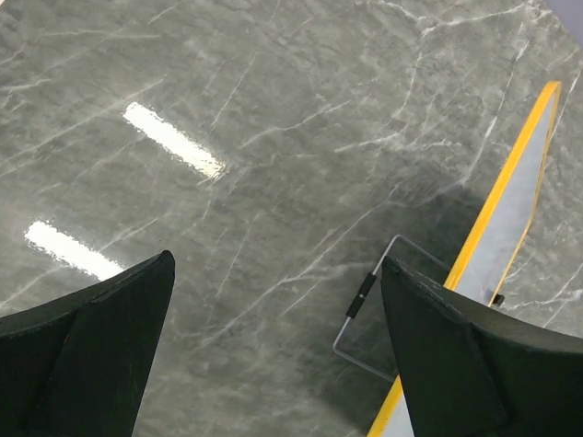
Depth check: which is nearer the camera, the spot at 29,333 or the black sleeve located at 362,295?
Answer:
The spot at 29,333
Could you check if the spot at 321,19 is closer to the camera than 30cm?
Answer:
No
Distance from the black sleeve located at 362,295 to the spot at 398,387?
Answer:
20.7cm
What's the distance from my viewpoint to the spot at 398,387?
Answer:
20.4cm
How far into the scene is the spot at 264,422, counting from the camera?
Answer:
38.5cm
